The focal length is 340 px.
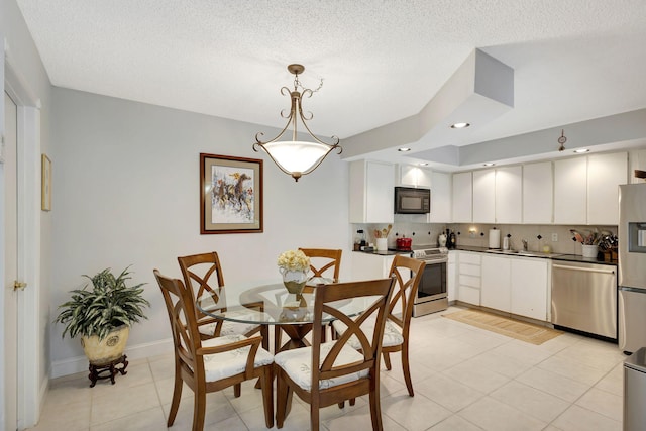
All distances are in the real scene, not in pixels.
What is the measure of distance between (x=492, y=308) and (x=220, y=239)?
377cm

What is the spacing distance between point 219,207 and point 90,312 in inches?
57.5

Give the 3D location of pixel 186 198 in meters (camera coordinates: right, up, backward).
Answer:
(-1.37, 0.17, -3.37)

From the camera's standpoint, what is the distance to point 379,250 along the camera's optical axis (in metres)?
4.77

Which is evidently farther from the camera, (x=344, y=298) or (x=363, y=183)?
(x=363, y=183)

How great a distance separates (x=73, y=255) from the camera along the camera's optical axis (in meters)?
2.86

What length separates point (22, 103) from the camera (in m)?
2.07

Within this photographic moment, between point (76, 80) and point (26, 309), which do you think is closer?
point (26, 309)

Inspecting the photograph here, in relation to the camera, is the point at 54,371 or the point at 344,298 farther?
the point at 54,371

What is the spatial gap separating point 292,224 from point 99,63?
2.42 metres

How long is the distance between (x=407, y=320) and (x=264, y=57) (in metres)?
2.13

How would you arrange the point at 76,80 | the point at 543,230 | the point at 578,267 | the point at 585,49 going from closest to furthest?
the point at 585,49
the point at 76,80
the point at 578,267
the point at 543,230

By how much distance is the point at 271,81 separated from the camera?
2645 mm

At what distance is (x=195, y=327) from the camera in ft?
5.93

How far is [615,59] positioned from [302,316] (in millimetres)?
2615

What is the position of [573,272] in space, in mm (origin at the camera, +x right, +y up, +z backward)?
(2872, -647, -3848)

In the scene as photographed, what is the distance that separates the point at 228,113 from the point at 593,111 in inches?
142

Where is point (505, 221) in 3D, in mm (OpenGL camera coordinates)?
(2577, -86, -4754)

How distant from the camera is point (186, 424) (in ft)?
7.06

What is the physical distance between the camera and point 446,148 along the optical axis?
4832 millimetres

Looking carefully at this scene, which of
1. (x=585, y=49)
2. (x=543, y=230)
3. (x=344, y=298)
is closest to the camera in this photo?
(x=344, y=298)

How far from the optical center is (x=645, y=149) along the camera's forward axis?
3531mm

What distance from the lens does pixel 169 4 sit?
171 cm
